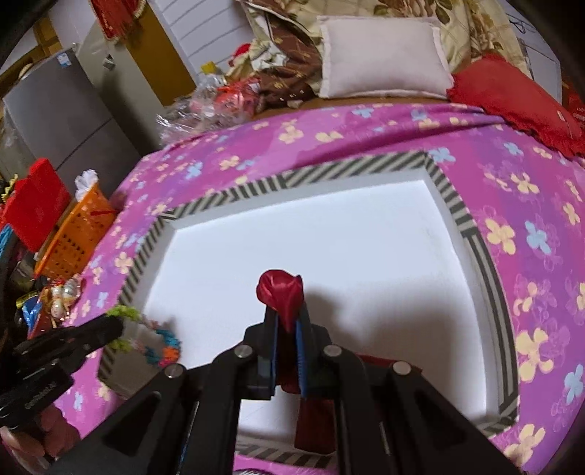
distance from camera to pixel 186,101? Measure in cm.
Its depth is about 68.3 centimetres.
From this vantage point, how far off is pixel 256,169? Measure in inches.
12.4 inches or so.
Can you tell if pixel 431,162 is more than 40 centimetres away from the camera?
no
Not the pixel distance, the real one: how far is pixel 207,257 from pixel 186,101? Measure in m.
They're about 0.804 metres apart.
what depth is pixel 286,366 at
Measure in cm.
That's 10.2 centimetres.
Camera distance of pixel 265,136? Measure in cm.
That's 39.3 centimetres.
